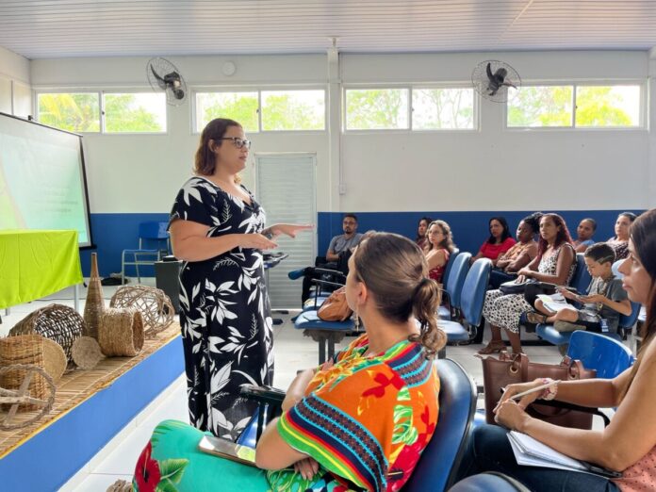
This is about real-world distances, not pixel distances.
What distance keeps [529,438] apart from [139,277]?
7.15m

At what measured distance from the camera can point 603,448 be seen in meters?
1.14

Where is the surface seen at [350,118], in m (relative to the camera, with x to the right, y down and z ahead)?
(0.32, -1.85, 7.43)

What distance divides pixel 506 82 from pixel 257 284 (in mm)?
5324

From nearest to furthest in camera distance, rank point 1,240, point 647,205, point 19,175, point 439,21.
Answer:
point 1,240 → point 19,175 → point 439,21 → point 647,205

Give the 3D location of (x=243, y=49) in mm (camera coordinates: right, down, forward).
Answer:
(-1163, -2708, 7059)

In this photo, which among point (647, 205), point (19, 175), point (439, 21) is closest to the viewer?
point (19, 175)

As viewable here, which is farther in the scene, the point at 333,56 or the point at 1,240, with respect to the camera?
the point at 333,56

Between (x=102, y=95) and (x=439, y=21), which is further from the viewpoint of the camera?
(x=102, y=95)

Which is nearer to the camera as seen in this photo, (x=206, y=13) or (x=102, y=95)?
(x=206, y=13)

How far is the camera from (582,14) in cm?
587

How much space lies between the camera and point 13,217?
473 centimetres

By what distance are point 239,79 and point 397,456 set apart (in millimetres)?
7017

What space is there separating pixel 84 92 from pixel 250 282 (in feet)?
23.1

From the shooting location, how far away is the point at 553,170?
24.0 ft

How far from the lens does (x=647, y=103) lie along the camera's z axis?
7281 millimetres

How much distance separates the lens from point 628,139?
7.30m

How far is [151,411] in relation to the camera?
2.94 m

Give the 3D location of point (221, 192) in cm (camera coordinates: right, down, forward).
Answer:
(-38, -19, 183)

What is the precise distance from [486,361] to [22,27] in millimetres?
7030

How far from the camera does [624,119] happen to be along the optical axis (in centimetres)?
738

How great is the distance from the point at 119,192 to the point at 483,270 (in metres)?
6.06

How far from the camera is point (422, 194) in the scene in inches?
291
